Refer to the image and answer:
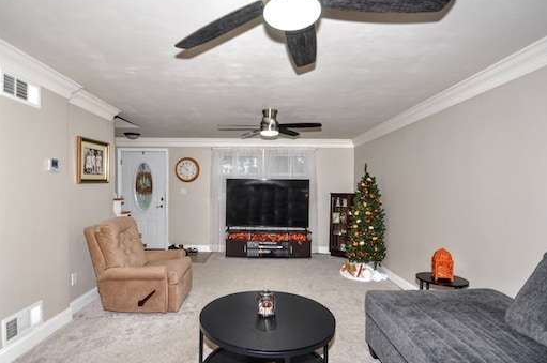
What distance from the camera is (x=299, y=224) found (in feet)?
20.6

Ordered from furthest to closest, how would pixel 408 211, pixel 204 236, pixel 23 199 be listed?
pixel 204 236, pixel 408 211, pixel 23 199

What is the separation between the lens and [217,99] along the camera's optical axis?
3.53 m

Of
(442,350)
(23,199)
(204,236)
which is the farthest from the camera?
(204,236)

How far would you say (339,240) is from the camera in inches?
246

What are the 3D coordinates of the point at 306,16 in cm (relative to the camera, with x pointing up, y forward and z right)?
(67, 129, 13)

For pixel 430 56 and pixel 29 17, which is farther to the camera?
pixel 430 56

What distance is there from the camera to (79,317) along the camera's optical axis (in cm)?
305

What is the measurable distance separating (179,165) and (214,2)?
512 centimetres

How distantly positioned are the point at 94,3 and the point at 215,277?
12.6 ft

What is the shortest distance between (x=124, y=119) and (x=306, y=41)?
379 centimetres

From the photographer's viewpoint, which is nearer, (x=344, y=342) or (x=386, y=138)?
(x=344, y=342)

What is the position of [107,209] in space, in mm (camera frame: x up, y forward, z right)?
(-369, 3860, -2178)

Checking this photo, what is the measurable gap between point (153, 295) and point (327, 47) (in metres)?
2.82

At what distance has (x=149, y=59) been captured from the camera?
7.96 ft

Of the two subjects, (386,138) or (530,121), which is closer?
(530,121)

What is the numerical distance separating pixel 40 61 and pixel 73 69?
9.3 inches

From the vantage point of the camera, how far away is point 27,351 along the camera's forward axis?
235 cm

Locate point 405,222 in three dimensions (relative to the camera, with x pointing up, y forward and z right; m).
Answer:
(-0.58, 4.38, 1.82)

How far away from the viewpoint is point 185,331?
2819 mm

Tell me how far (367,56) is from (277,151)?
4147 mm

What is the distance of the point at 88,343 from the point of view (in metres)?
2.54

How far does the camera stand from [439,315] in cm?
210
